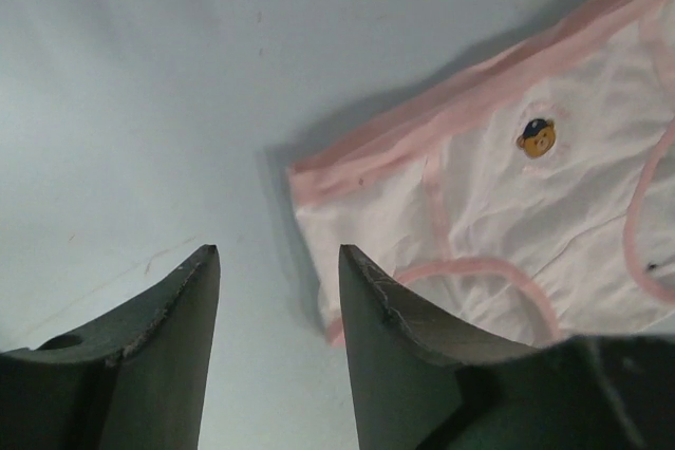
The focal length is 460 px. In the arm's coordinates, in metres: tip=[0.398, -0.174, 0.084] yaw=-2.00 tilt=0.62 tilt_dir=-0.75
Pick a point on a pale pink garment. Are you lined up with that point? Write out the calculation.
Pale pink garment: at (526, 190)
Spot straight below the gripper: (244, 193)
Error right in the picture ≈ 0.160 m
Error up in the picture ≈ -0.009 m
Picture right, in the arm's axes = (cos(yaw), sin(yaw)) = (cos(-2.00), sin(-2.00)) = (-0.416, -0.909)
Picture up, in the arm's axes = (-sin(yaw), cos(yaw)) = (0.909, -0.416)
Move = error right × picture right + error up × picture up = 0.160 × (-0.416, -0.909) + (-0.009) × (0.909, -0.416) = (-0.075, -0.142) m
New position = tip + move = (0.398, -0.174) + (-0.075, -0.142) = (0.323, -0.316) m
Distance to move = √((-0.075)² + (-0.142)²) = 0.161 m
Lined up (within 0.02 m)? 0.161 ≥ 0.02, so no
